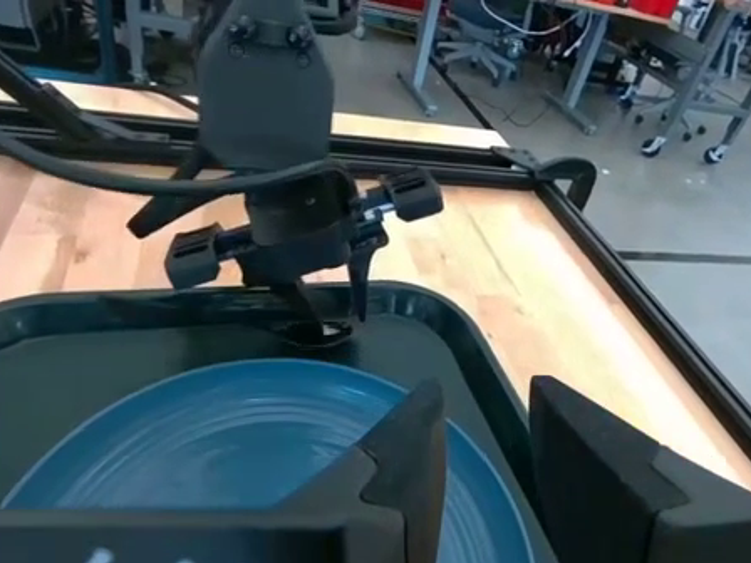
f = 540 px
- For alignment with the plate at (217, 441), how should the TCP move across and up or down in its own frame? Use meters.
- left by 0.132 meters, down by 0.121 meters
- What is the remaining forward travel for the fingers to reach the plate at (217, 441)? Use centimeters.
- approx. 15.8 centimeters
